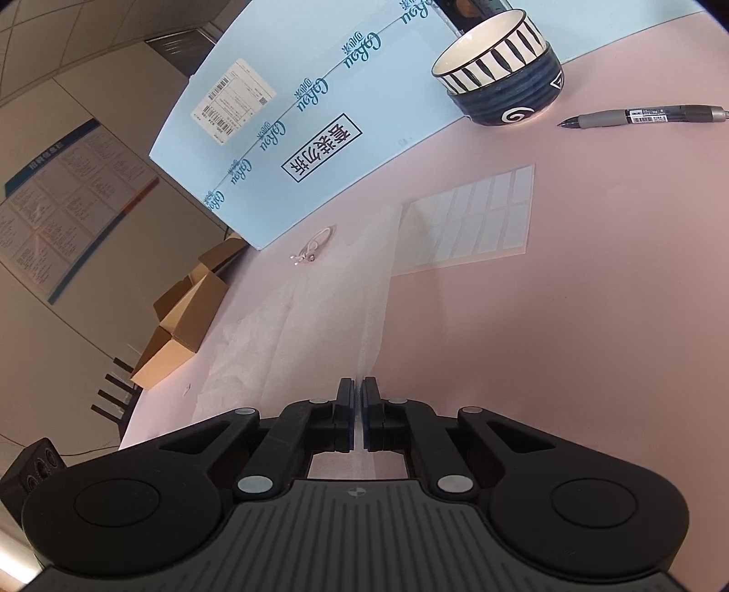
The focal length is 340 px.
Measured from the camera, the closer of the spot at pixel x=505, y=43 and the spot at pixel x=238, y=139 is the spot at pixel x=505, y=43.
Measured from the camera, the closer of the spot at pixel x=338, y=318 and the spot at pixel x=406, y=124 is the spot at pixel x=338, y=318.
Measured from the camera, the closer of the spot at pixel x=270, y=274 and the spot at pixel x=514, y=78 is the spot at pixel x=514, y=78.
The depth of the spot at pixel x=365, y=119 is 37.6 cm.
The direct distance between the spot at pixel x=406, y=124 and the spot at pixel x=505, y=43 works out to 19.8 cm.
The spot at pixel x=270, y=274 and the spot at pixel x=365, y=119 sit about 24.3 cm from each other.
